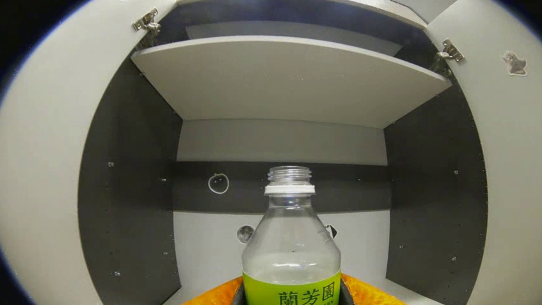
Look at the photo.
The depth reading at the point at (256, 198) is 38.0 cm.
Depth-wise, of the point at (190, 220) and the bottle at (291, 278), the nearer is the bottle at (291, 278).
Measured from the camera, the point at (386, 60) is 22.4 cm away.
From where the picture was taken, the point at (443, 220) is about 22.2 cm away.
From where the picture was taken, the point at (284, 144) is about 41.9 cm away.
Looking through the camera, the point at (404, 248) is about 30.5 cm away.
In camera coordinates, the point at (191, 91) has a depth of 32.2 cm.
